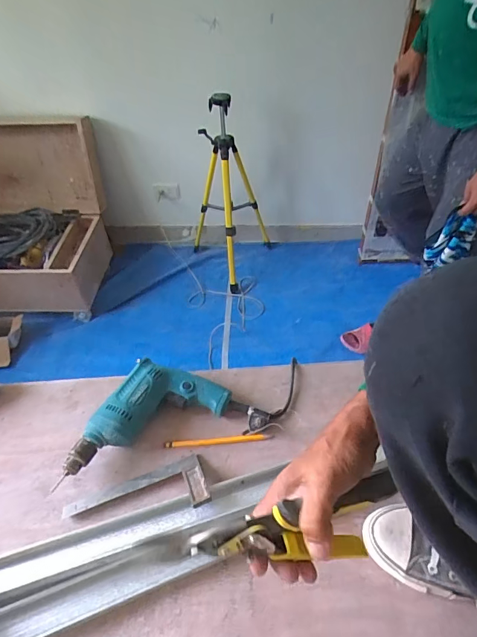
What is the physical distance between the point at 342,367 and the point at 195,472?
315mm

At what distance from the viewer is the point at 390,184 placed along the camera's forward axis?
4.205ft

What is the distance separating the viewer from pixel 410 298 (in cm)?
26.6

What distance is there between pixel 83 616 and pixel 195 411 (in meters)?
0.30

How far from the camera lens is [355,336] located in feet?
5.25

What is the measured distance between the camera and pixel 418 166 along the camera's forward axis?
1247 mm

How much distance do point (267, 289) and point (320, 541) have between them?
60.13 inches

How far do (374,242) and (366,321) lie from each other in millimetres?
389

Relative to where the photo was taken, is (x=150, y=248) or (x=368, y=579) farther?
(x=150, y=248)

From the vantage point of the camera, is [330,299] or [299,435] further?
[330,299]

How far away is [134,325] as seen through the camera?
1.75 metres

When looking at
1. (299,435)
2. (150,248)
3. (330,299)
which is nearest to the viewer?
(299,435)

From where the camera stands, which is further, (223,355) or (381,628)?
(223,355)

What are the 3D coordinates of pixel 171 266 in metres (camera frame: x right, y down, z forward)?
(-0.321, -0.249, 1.992)

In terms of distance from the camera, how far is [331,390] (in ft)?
2.26

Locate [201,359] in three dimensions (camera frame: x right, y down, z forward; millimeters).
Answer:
(-146, 163, 1657)

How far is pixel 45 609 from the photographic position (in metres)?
0.51

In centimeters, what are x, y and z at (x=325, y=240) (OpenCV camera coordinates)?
(43.1, -38.3, 204.2)

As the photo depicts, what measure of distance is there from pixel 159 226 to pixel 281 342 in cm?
85.4

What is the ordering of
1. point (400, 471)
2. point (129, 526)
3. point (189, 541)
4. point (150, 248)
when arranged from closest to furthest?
point (400, 471) → point (189, 541) → point (129, 526) → point (150, 248)

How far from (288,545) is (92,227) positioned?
5.533 feet

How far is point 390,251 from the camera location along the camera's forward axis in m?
1.82

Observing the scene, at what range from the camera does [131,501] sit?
592 mm
